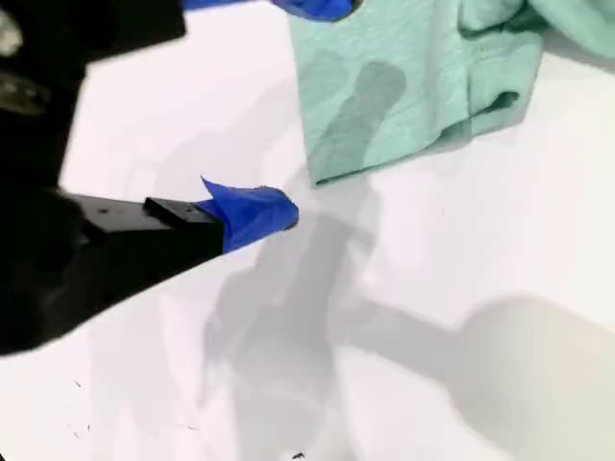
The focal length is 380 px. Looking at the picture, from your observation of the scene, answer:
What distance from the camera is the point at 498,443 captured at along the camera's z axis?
0.095 meters

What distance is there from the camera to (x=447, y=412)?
0.101 meters

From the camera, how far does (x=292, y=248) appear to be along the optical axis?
12.7cm

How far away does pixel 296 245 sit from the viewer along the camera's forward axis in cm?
12.6

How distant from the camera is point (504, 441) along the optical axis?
0.095m

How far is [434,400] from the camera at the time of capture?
103 mm

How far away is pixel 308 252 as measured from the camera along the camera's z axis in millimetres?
125
